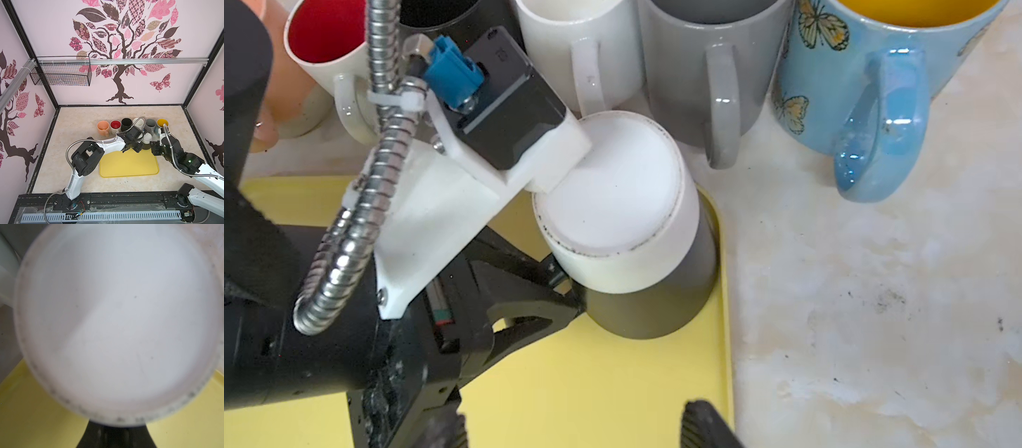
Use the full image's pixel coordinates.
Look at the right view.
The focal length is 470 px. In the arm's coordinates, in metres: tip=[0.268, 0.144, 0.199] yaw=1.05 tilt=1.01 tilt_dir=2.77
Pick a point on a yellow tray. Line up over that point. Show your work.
Yellow tray: pixel (574, 380)
Spot straight below the gripper: (645, 444)
Error right in the picture ≈ -0.037 m
Error up in the picture ≈ 0.031 m
Picture right, in the arm's axes = (cos(yaw), sin(yaw)) = (cos(1.05), sin(1.05)) = (0.498, 0.867)
Picture up, in the arm's axes = (-sin(yaw), cos(yaw)) = (-0.867, 0.498)
Move = error right × picture right + error up × picture up = -0.037 × (0.498, 0.867) + 0.031 × (-0.867, 0.498) = (-0.045, -0.017) m
New position = tip + move = (0.268, 0.144) + (-0.045, -0.017) = (0.223, 0.127) m
Length of the move = √((-0.045)² + (-0.017)²) = 0.048 m
Lined up before moving (within 0.02 m)? 0.048 ≥ 0.02, so no
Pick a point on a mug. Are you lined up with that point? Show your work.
Mug: pixel (618, 197)
Spot straight below the gripper: (645, 444)
Error right in the picture ≈ 0.005 m (measured in the arm's xy plane; from this camera angle, the point appears left of the landing spot)
Error up in the picture ≈ 0.086 m
Picture right, in the arm's axes = (cos(yaw), sin(yaw)) = (cos(1.05), sin(1.05)) = (0.498, 0.867)
Picture up, in the arm's axes = (-sin(yaw), cos(yaw)) = (-0.867, 0.498)
Move = error right × picture right + error up × picture up = 0.005 × (0.498, 0.867) + 0.086 × (-0.867, 0.498) = (-0.072, 0.047) m
New position = tip + move = (0.268, 0.144) + (-0.072, 0.047) = (0.196, 0.191) m
Length of the move = √((-0.072)² + 0.047²) = 0.086 m
Lined up (within 0.02 m)? 0.086 ≥ 0.02, so no
